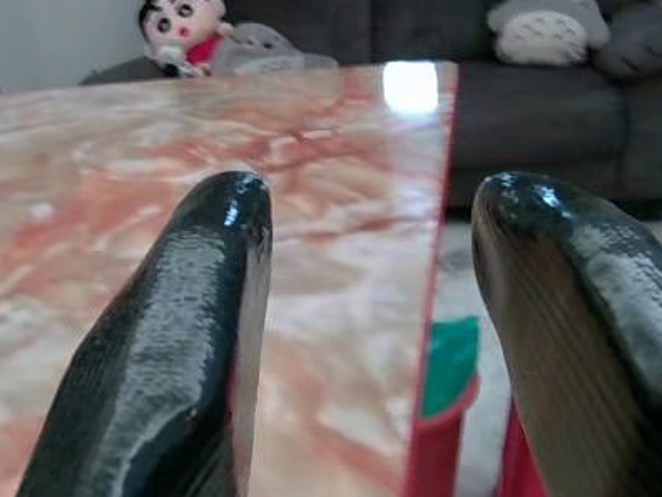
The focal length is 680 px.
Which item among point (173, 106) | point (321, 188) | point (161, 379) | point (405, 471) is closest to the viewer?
point (161, 379)

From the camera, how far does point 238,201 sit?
0.081 metres

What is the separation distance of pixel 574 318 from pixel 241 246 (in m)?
0.035

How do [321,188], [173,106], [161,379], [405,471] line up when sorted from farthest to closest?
[173,106] → [321,188] → [405,471] → [161,379]

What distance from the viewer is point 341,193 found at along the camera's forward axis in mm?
474

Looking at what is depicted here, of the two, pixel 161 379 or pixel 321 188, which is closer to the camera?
pixel 161 379

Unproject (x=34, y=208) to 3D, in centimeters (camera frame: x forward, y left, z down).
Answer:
(50.5, 23.0, -3.1)

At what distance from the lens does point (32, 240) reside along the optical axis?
44.8cm

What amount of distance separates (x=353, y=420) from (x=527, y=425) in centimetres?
18.0

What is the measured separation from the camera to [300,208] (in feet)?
1.492

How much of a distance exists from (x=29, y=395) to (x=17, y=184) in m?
0.334

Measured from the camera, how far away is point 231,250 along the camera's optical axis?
7.0 cm

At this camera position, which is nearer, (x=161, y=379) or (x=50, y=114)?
(x=161, y=379)

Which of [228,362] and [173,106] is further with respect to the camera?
[173,106]

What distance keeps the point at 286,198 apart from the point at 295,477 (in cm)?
26.5

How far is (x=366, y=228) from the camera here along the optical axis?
0.418 metres

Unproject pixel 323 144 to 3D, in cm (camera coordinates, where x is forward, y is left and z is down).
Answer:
(58.3, 0.8, -9.0)

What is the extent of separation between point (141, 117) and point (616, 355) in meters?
0.739

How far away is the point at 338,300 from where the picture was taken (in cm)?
34.2

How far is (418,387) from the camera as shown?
0.281 metres

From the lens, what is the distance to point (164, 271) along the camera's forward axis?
0.216 feet

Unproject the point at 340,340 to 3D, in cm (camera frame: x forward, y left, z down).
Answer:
(31.0, -0.3, 4.1)

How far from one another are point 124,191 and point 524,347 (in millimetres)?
475
